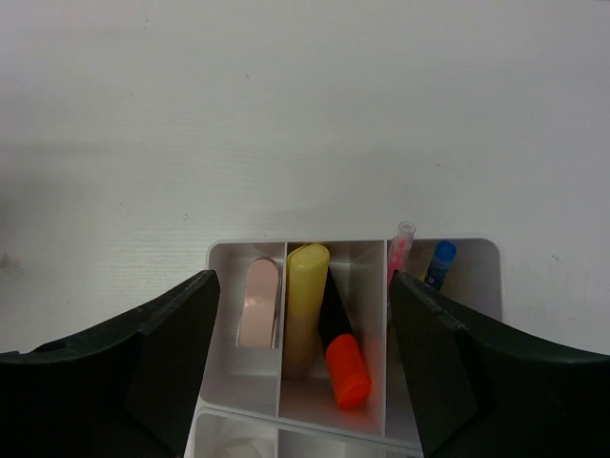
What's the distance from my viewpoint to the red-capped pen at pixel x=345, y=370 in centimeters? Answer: about 20.5 centimeters
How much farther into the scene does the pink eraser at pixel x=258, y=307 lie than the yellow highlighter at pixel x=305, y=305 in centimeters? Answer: about 3.7 centimeters
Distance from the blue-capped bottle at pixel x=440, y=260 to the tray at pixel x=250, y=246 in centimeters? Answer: about 11.0 centimeters
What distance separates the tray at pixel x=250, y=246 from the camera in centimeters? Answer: about 23.0 centimeters
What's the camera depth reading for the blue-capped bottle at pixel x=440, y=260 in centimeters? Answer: about 18.3 centimeters
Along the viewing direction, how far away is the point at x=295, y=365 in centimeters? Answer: about 24.0 centimeters
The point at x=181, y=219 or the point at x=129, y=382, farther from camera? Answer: the point at x=181, y=219
